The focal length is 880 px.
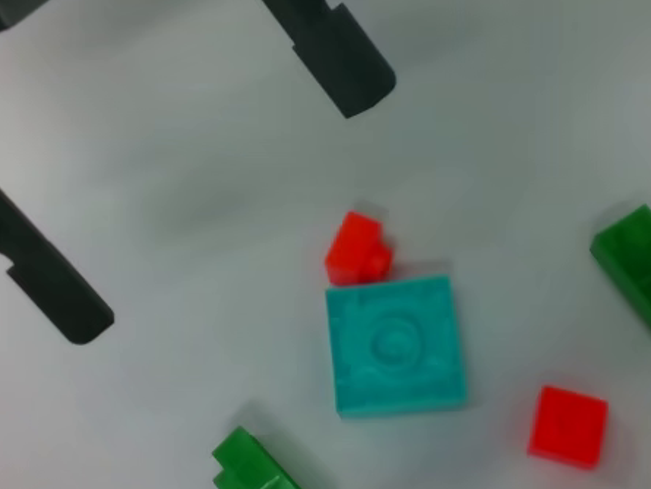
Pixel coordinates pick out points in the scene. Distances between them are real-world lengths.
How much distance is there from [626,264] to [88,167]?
0.148 metres

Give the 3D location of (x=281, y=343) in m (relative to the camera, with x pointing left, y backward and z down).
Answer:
(0.011, -0.229, 0.026)

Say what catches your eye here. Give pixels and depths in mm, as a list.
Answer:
- teal block [397, 343]: 218 mm

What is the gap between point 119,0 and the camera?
0.898 ft

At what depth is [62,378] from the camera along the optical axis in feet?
0.761

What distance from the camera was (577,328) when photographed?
221 millimetres

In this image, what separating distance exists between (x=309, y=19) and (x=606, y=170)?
109 millimetres

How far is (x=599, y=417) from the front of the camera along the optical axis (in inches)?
8.12

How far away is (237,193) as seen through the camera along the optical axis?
246 millimetres

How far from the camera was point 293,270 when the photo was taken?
23.6cm

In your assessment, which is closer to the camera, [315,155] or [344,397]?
[344,397]

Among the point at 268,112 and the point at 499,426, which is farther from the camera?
the point at 268,112

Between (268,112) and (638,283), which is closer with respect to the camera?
(638,283)

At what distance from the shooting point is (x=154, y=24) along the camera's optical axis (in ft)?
0.884

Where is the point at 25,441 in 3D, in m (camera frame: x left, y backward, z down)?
(0.075, -0.227, 0.050)

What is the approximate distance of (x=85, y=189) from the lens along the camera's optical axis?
25.1cm

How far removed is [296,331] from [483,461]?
5.7 centimetres
